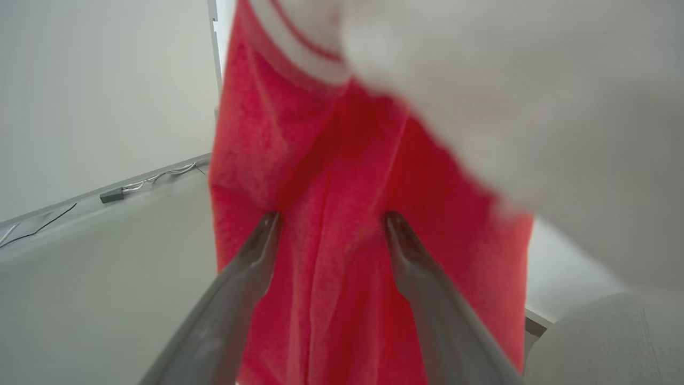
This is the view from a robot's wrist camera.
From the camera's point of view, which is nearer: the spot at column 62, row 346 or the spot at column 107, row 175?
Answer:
spot at column 62, row 346
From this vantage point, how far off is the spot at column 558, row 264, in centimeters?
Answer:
49.6
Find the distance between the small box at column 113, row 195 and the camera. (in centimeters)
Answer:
78.7
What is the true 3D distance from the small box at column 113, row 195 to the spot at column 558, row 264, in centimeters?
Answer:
118.9
